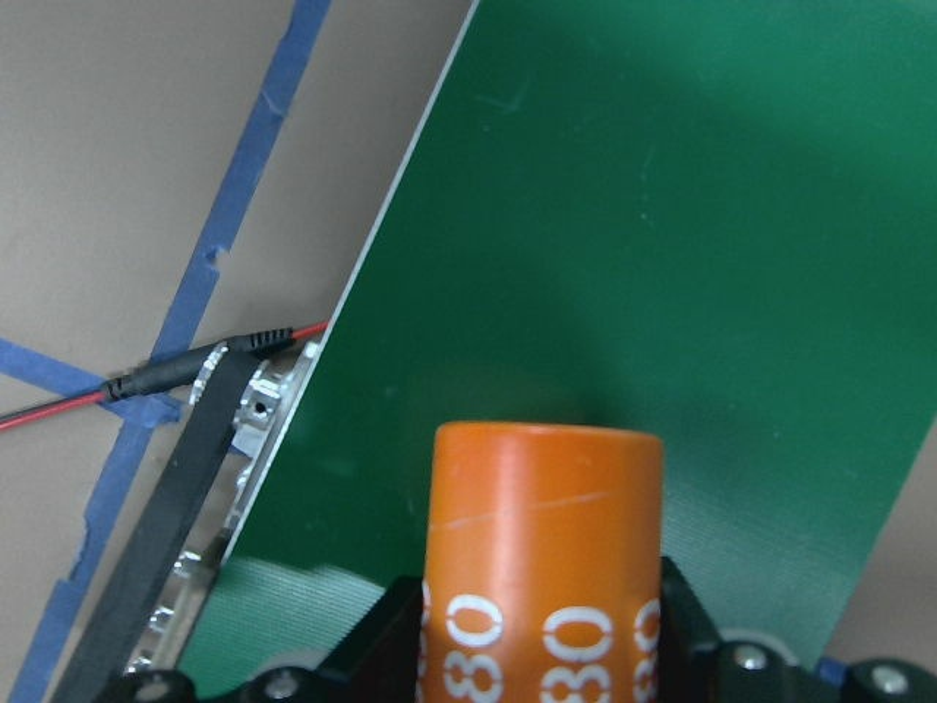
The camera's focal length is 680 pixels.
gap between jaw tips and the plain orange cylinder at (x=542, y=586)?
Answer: Close to 0.042 meters.
